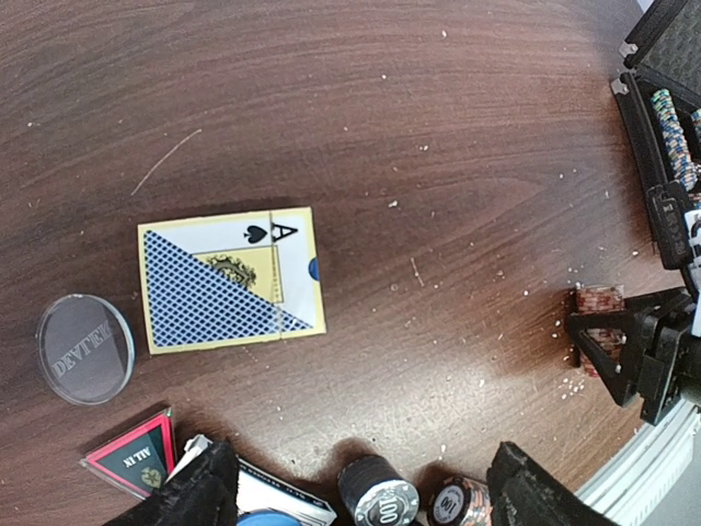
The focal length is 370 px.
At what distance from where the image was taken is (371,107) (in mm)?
224

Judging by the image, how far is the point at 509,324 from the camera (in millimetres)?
241

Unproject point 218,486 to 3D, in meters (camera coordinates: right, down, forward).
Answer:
(-0.036, 0.054, 0.079)

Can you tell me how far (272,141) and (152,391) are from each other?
0.158 meters

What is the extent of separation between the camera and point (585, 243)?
27.2 cm

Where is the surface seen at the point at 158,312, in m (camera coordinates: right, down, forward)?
(-0.098, 0.019, 0.161)

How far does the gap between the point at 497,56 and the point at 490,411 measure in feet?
0.931

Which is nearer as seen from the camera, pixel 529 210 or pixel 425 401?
pixel 425 401

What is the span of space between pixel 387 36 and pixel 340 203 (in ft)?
0.454

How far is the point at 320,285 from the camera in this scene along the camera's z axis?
0.674 feet

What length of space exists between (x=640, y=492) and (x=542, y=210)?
34.9cm

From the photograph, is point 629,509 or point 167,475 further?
point 629,509

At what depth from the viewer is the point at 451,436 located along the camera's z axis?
0.222 m

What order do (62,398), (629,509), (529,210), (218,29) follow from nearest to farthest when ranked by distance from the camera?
(62,398) → (218,29) → (529,210) → (629,509)

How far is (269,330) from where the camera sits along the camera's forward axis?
177 millimetres

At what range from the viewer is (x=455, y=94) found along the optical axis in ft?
0.803

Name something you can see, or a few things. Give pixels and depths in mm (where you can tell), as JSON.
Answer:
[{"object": "clear dealer button", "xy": [85, 349]}, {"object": "black chip roll", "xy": [378, 493], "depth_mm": 170}, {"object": "blue-backed card deck", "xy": [232, 279], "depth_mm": 173}]

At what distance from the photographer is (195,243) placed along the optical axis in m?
0.169
